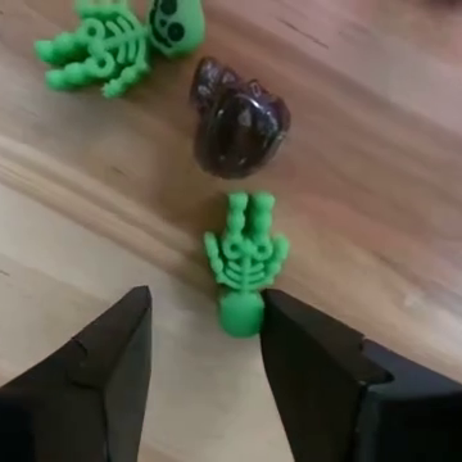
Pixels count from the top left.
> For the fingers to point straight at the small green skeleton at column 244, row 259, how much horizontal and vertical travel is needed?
Adjust 6 millimeters to the right and 17 millimeters up.
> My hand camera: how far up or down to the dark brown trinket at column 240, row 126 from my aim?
Estimate: 47 millimeters up.
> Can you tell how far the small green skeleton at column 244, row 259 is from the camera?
93 millimeters.
